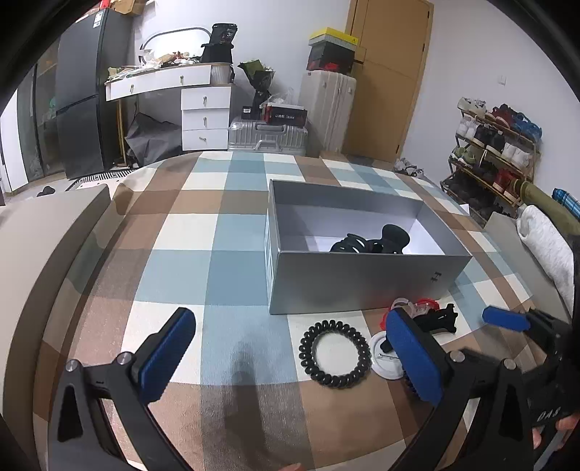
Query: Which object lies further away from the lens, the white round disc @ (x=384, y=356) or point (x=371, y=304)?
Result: Point (x=371, y=304).
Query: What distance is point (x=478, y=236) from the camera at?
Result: 34.0 centimeters.
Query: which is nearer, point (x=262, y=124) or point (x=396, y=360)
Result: Point (x=396, y=360).
